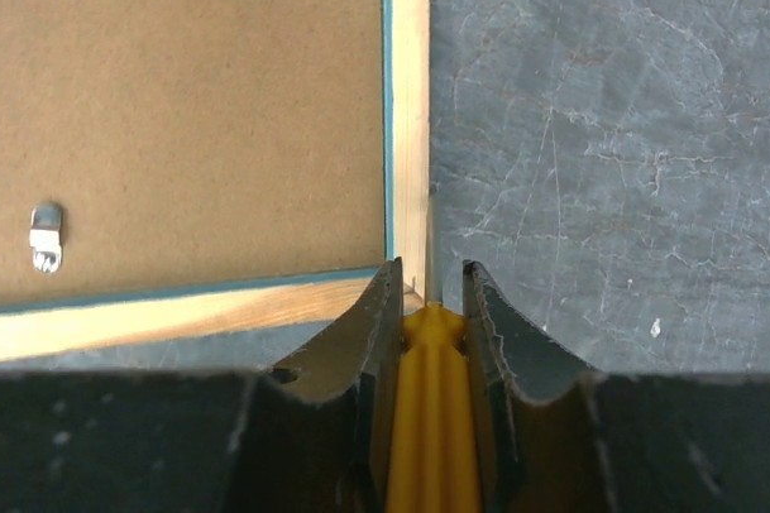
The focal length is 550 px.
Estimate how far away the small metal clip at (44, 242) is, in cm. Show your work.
Physical size ~ 2.3 cm
Edges: (44, 272), (46, 204)
Apparent size = sqrt((46 - 44)**2 + (272 - 204)**2) = 68 px
Distance = focal length * physical size / apparent size = 550 * 2.3 / 68 = 18.6 cm
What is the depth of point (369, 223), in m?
0.22
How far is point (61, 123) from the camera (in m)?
0.17
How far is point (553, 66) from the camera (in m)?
0.24
